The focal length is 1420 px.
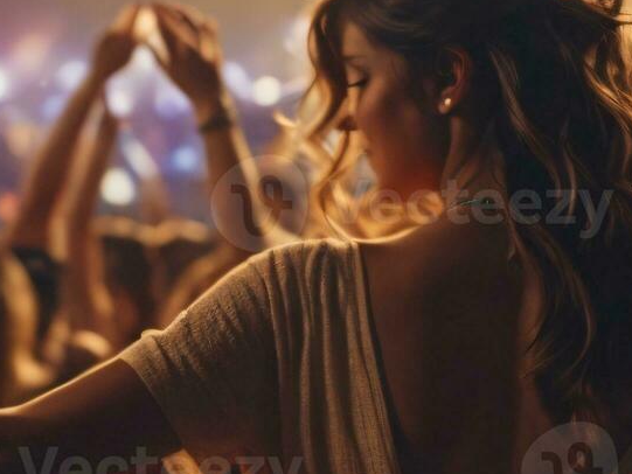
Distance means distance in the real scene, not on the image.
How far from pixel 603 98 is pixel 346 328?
1.22 feet

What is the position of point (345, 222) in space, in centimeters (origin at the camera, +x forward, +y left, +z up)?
(203, -4, 2)

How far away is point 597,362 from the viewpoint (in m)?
1.47

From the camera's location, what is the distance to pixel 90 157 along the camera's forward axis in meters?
3.84

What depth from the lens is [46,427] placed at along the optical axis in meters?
1.37

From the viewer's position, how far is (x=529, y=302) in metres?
1.48

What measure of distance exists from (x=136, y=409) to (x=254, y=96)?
7546 mm

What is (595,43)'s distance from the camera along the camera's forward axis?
155cm

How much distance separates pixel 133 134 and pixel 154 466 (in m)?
4.98

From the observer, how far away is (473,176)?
151 cm

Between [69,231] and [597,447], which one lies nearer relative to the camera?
[597,447]

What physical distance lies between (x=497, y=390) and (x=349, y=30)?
0.42 metres

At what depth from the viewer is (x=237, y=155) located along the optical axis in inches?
100

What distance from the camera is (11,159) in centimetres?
939

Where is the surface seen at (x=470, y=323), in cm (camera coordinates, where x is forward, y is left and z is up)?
(147, -16, -9)

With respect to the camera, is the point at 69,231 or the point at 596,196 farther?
the point at 69,231

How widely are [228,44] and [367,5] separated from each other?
5.33 m

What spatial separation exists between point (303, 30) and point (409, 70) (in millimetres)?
265

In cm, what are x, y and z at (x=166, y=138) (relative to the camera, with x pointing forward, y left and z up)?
(1068, 114, 75)

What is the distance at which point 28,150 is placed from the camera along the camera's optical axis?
9490 millimetres

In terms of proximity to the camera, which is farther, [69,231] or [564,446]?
[69,231]
